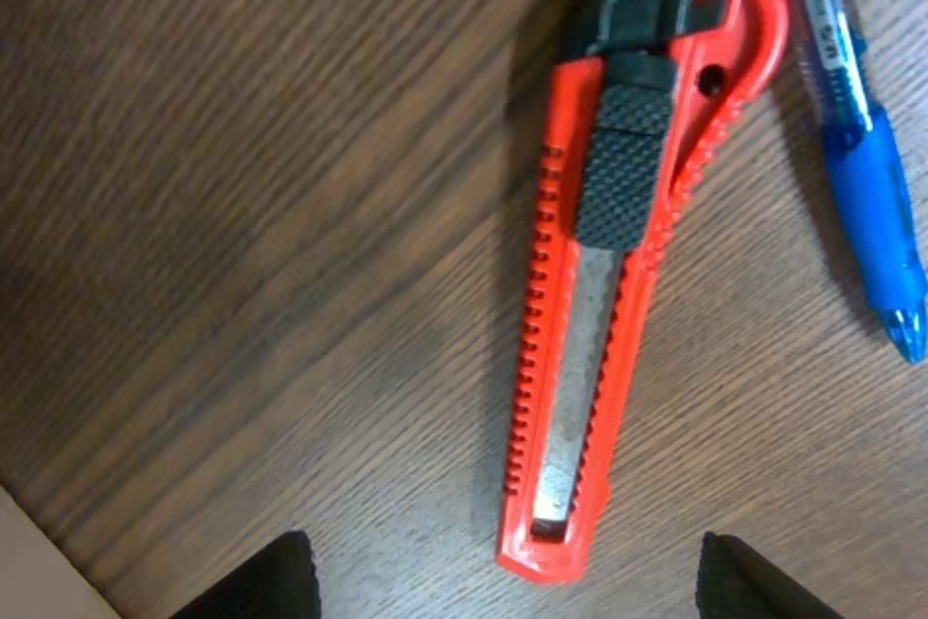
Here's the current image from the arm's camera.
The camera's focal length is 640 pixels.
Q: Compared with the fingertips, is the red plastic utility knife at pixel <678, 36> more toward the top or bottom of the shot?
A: The red plastic utility knife at pixel <678, 36> is nearer the top of the shot than the fingertips.
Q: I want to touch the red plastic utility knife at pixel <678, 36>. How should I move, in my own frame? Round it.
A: The red plastic utility knife at pixel <678, 36> is 1 inch right, 3 inches up and 2 inches forward.
